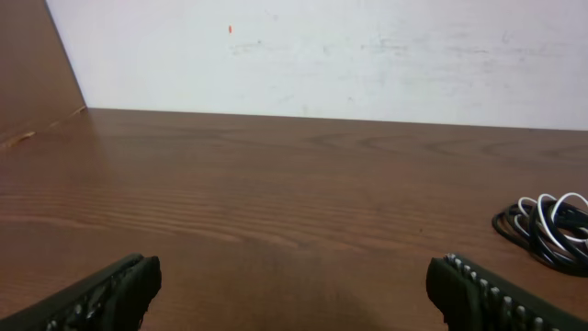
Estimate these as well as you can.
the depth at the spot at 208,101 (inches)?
24.6 in.
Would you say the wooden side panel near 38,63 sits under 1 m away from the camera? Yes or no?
Yes.
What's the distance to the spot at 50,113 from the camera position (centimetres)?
58.2 cm.
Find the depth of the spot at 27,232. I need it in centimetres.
33.4 cm.
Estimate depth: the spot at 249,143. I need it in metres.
0.516 m.
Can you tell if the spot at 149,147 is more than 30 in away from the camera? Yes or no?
No.
